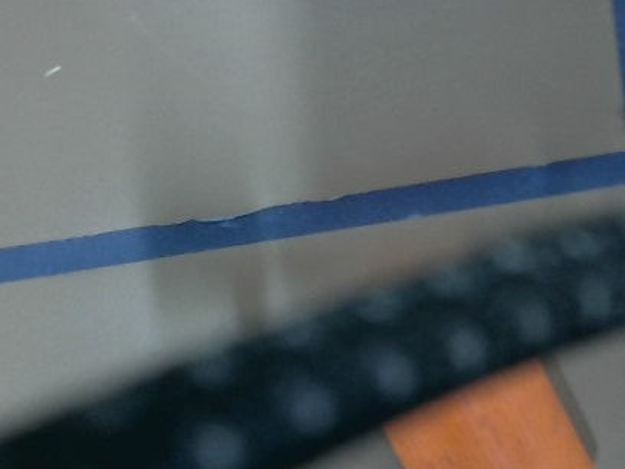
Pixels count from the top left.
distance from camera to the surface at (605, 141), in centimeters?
20.8 cm

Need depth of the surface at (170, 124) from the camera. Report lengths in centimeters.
21.3 cm

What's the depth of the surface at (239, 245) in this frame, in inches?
8.5 in

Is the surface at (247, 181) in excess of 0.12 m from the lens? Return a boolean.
True

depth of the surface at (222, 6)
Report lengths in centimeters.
20.9 cm

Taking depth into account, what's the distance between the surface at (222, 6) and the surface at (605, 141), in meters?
0.121 m

